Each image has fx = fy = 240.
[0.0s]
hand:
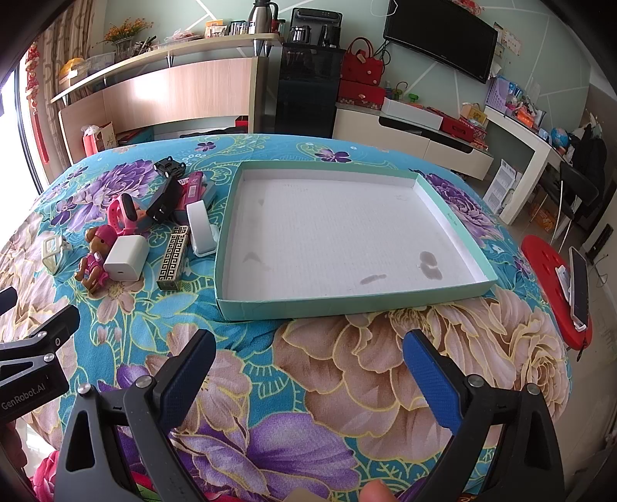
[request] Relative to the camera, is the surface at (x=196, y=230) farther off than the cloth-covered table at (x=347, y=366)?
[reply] Yep.
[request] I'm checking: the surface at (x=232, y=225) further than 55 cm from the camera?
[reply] Nope.
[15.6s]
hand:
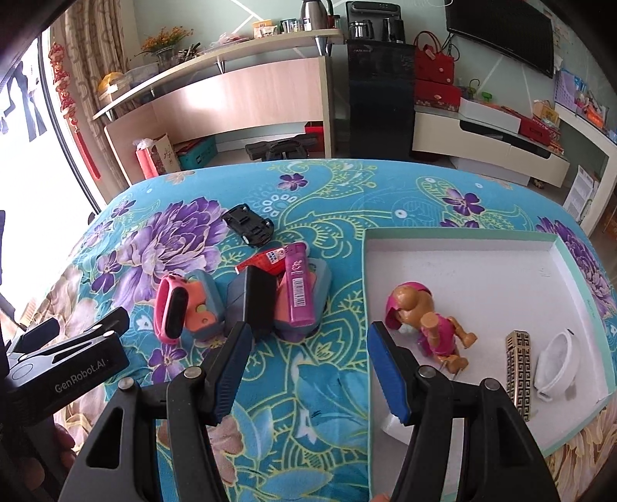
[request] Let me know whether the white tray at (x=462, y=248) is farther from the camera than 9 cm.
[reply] Yep.
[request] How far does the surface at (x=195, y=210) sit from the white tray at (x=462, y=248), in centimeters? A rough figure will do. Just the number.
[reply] 36
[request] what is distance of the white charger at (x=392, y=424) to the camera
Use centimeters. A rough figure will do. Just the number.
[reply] 11
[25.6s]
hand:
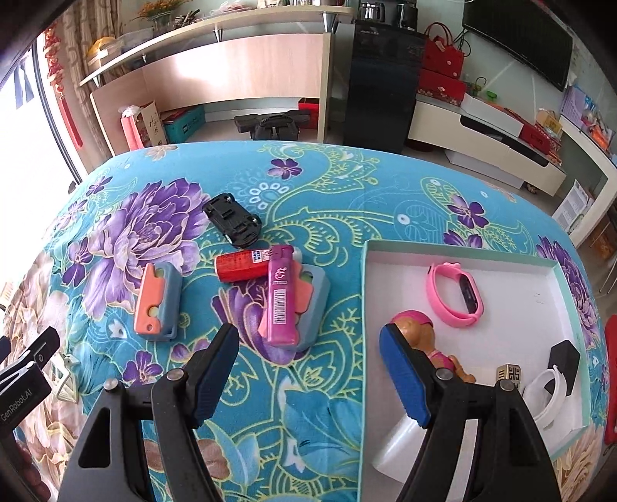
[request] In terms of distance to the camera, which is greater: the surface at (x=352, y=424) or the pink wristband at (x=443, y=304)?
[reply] pink wristband at (x=443, y=304)
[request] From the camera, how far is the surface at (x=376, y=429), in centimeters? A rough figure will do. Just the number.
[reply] 13
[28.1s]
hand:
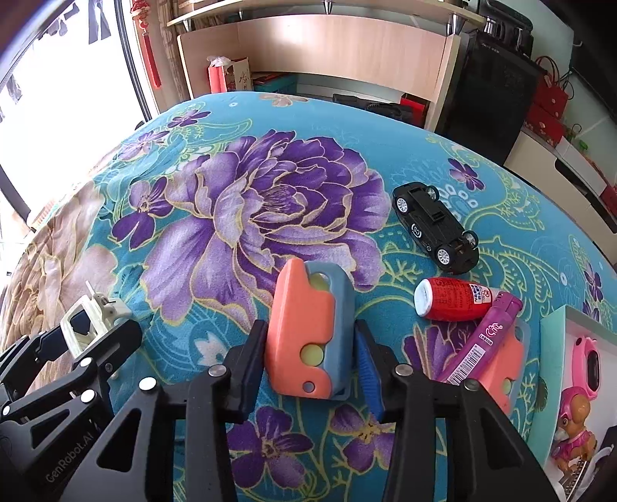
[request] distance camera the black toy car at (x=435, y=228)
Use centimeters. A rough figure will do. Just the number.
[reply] 13
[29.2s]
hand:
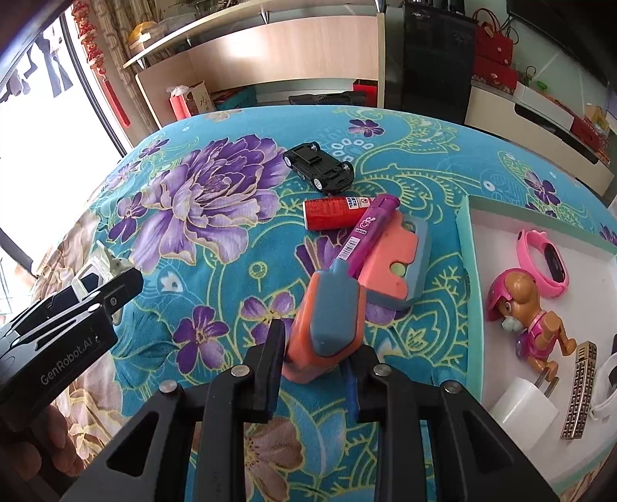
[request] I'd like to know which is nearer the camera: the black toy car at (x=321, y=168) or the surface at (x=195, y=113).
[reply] black toy car at (x=321, y=168)
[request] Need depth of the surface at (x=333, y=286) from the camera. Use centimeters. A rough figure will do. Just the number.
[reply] 9
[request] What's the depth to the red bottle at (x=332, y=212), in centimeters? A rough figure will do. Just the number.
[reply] 17
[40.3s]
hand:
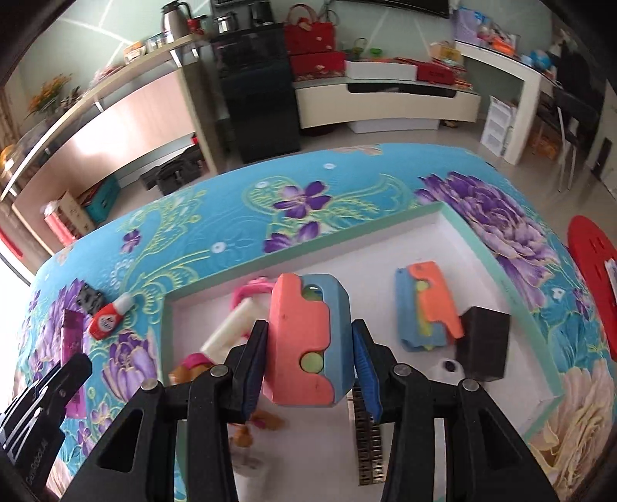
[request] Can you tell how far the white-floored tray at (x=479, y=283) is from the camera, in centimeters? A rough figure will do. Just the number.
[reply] 18
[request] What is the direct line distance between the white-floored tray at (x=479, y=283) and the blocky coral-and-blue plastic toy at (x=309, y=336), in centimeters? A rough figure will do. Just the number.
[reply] 18
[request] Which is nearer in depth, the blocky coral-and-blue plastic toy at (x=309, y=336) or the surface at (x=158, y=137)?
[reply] blocky coral-and-blue plastic toy at (x=309, y=336)
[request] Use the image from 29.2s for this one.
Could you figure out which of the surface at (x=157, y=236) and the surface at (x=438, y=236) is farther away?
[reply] surface at (x=157, y=236)
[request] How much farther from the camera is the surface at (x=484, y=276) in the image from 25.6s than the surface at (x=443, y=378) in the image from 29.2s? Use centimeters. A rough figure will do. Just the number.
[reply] 9
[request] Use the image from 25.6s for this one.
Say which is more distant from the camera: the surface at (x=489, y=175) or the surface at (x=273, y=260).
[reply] surface at (x=489, y=175)
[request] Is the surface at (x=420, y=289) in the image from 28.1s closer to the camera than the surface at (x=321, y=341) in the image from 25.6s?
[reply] Yep.
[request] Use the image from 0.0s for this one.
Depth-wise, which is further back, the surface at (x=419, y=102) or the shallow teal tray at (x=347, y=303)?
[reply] surface at (x=419, y=102)
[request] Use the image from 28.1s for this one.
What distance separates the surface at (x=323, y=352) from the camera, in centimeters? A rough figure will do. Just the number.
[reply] 10
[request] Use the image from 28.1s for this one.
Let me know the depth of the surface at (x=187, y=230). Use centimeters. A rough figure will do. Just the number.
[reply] 16
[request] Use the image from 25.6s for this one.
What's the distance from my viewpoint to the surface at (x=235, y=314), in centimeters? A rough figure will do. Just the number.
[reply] 19
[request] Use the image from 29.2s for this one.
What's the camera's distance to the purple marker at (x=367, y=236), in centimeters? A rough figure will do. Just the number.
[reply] 15
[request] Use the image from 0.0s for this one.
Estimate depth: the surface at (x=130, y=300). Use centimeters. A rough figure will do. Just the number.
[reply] 18
